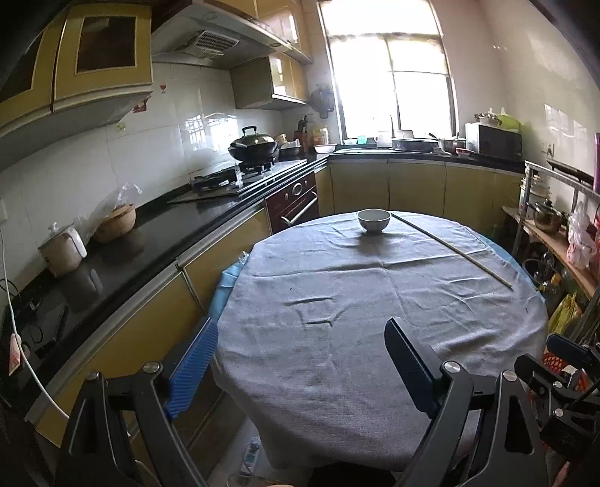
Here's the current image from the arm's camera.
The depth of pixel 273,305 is 49.7 cm.
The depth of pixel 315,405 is 28.7 cm.
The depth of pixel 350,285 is 52.4 cm.
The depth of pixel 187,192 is 106.0 cm.
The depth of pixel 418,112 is 160.9 cm.
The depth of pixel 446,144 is 139.4 cm.
